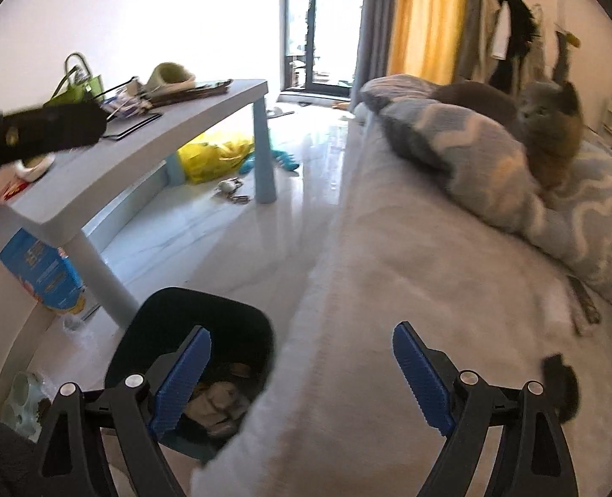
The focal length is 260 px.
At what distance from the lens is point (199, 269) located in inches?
29.07

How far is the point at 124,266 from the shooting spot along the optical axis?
0.727 meters

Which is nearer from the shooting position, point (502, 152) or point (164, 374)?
point (164, 374)

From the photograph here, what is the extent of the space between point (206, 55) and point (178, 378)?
149.8 centimetres

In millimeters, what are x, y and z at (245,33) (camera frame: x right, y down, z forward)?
(-380, -1401, 1231)

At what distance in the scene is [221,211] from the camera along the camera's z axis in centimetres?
92.4

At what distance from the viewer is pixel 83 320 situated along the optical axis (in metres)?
0.554

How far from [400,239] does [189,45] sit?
4.338ft

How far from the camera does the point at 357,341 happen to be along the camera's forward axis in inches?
6.15

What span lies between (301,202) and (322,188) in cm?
13.5

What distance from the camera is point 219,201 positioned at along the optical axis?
0.971 meters

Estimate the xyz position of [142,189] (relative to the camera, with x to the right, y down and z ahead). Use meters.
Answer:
(-0.680, -0.251, 0.913)

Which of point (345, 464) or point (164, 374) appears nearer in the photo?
point (164, 374)

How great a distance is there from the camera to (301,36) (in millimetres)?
1642

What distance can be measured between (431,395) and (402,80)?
0.919 m

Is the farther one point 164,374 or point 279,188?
point 279,188

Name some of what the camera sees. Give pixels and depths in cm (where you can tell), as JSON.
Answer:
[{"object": "yellow bag", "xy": [213, 155], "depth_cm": 101.1}, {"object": "glossy floor", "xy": [259, 231], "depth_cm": 85.7}, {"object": "dark scrap", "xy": [561, 386]}, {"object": "blue box", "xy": [43, 269]}]

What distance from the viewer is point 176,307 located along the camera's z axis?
0.378m
